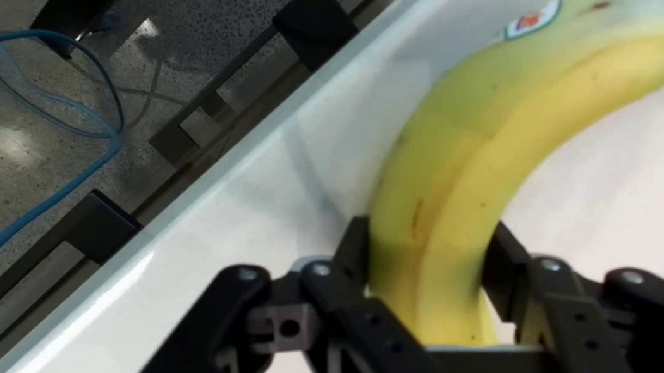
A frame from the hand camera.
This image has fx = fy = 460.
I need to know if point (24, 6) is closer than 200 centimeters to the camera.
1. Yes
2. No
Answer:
1
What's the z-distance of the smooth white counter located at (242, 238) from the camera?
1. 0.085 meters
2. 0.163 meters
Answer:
2
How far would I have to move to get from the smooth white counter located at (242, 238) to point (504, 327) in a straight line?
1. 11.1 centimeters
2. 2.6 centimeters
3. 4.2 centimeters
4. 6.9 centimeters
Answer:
1
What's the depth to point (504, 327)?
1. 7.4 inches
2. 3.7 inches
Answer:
1
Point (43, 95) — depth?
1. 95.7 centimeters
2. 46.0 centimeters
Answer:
1
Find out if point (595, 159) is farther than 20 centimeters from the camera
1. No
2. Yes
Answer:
1
